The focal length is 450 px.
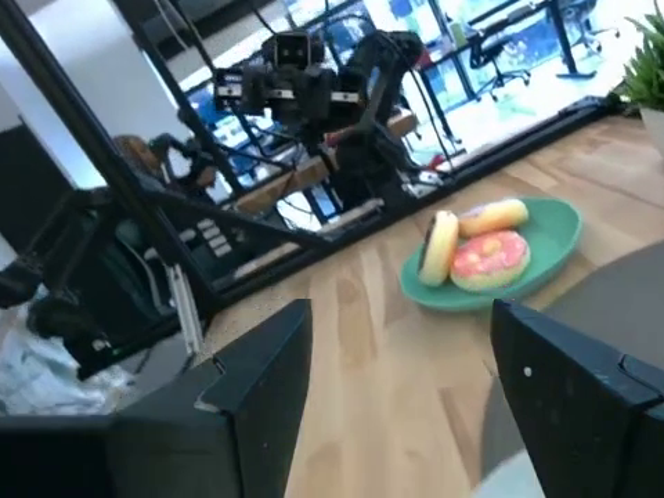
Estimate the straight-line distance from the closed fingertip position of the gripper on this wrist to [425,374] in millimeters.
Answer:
304

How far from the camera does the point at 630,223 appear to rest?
16.60 inches

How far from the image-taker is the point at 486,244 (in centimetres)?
46.2

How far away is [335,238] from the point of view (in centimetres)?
76.0

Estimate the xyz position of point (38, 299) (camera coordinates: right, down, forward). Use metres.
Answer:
(-0.471, 0.081, 0.761)

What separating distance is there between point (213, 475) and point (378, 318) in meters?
0.47

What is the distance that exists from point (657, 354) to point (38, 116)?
12.626 ft

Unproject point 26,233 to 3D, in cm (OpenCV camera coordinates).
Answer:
(-212.9, -11.1, 331.9)

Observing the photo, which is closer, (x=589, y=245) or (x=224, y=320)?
(x=589, y=245)

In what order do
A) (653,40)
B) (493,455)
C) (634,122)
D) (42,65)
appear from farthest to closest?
1. (42,65)
2. (634,122)
3. (653,40)
4. (493,455)

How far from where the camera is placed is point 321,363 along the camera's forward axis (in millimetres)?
495

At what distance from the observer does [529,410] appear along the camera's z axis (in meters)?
0.09

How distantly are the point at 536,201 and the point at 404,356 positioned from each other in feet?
0.79

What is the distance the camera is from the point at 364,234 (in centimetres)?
74.9

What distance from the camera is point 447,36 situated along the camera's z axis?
405.8cm

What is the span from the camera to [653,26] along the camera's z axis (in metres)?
0.42

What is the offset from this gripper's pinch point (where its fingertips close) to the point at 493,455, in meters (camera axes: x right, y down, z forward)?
(0.086, 0.117, 0.178)

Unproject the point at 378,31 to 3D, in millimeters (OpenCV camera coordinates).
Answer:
(81, -375, 769)

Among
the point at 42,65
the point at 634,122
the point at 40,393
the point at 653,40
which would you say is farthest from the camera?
the point at 40,393

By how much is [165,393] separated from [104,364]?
0.90 m

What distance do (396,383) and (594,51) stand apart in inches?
186.41

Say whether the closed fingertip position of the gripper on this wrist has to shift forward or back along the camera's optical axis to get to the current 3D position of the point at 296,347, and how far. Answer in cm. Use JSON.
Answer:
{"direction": "back", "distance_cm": 2.1}

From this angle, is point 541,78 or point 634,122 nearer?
point 634,122

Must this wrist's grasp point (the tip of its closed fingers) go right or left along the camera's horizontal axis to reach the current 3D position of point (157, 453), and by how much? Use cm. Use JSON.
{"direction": "left", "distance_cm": 3.5}

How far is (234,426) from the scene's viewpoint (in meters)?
0.06

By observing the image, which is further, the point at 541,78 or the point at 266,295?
the point at 541,78

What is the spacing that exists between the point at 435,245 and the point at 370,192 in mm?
320
